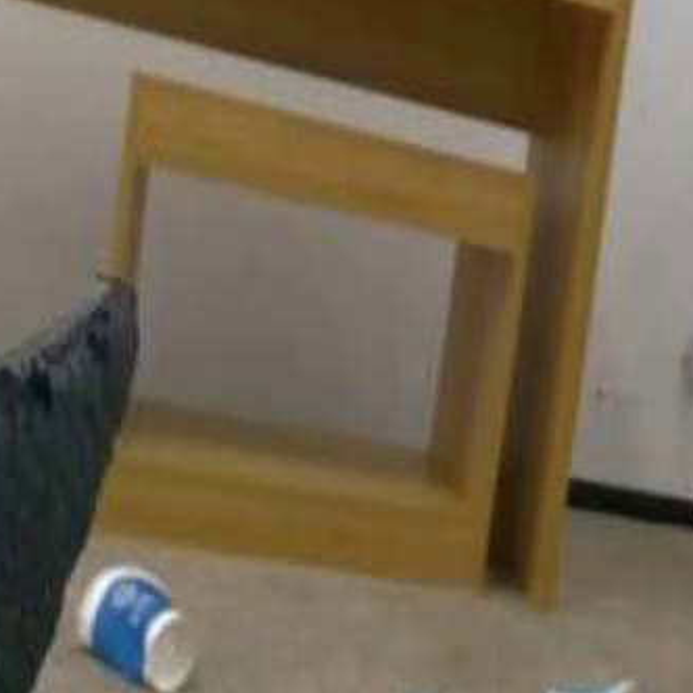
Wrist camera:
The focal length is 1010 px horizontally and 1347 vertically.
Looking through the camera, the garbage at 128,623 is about 1047 mm away.
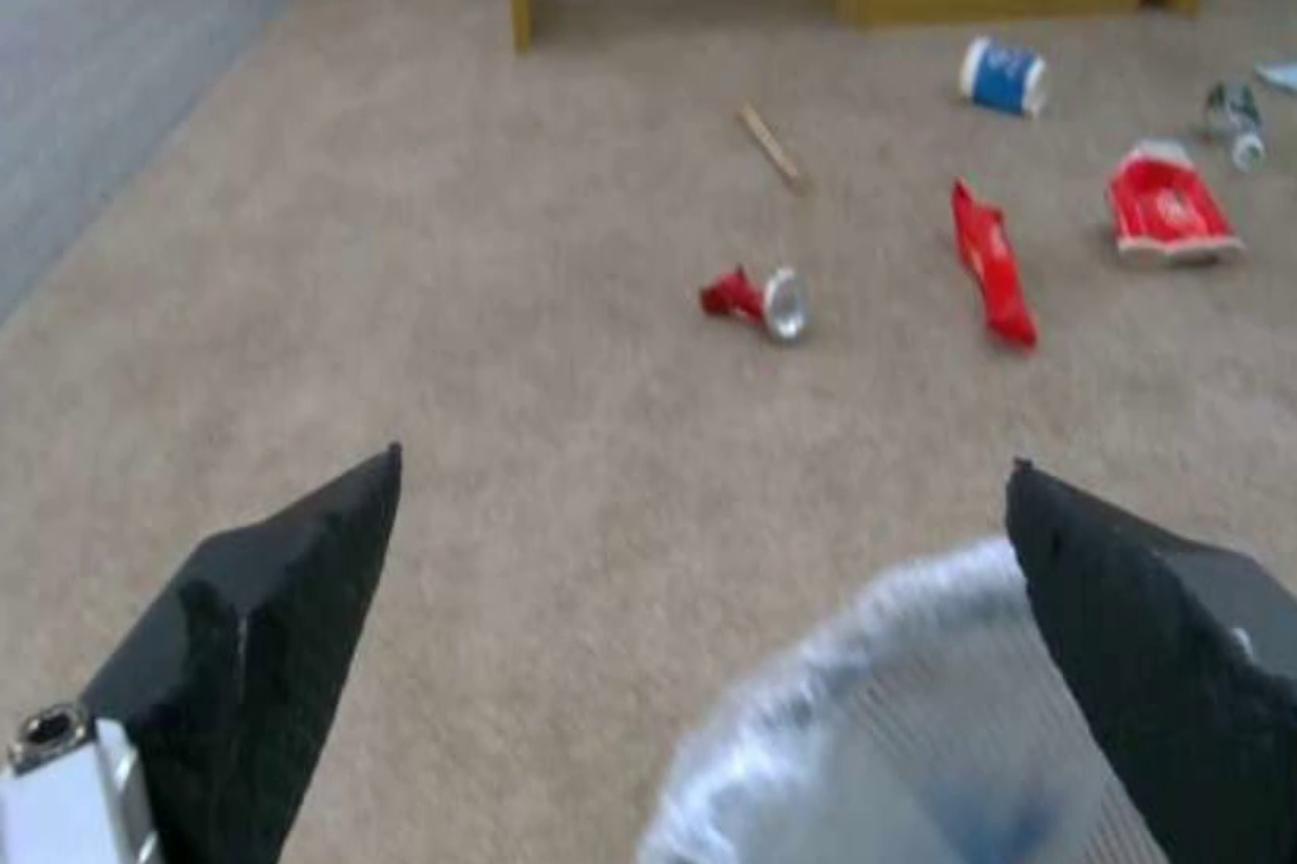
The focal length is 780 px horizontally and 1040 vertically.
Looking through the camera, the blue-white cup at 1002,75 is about 1213 mm away.
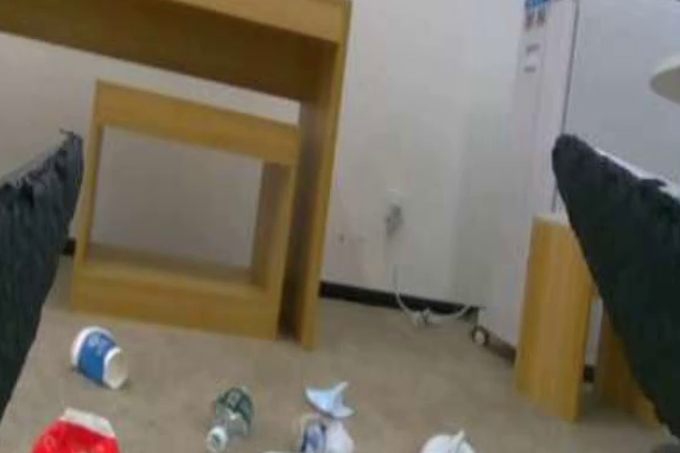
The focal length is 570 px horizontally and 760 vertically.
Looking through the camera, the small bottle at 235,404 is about 1129 mm away.
